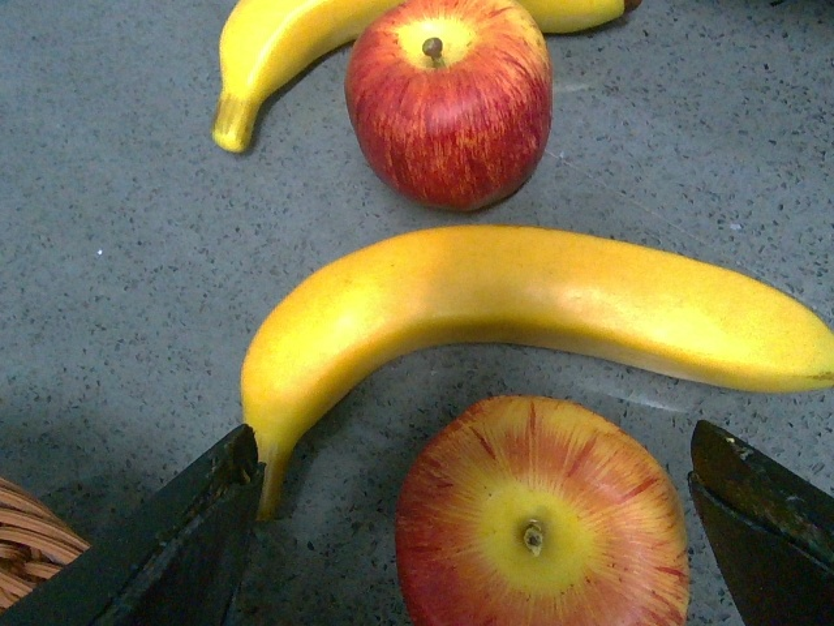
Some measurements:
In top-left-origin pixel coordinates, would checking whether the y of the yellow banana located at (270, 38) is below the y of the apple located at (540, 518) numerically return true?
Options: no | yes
yes
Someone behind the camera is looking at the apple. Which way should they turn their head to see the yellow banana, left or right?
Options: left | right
left
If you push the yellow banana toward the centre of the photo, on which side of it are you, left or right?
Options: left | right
left
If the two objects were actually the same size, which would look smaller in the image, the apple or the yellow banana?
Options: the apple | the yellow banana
the yellow banana
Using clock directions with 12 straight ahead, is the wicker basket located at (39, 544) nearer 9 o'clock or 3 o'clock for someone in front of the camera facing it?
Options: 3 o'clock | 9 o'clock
3 o'clock
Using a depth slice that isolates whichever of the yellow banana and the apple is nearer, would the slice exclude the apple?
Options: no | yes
no
